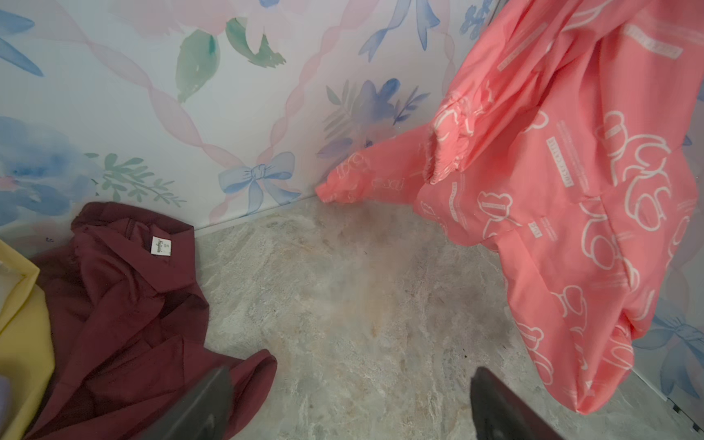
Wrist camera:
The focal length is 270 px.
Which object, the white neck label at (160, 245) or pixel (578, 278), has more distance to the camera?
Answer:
the white neck label at (160, 245)
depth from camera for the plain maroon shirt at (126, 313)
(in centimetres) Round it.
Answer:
32 cm
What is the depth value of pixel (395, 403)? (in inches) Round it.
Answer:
15 in
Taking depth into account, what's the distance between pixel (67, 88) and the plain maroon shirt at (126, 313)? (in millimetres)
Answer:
243 mm
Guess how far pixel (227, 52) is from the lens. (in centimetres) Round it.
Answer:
36 cm
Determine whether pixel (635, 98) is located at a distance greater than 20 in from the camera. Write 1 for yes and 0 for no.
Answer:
0
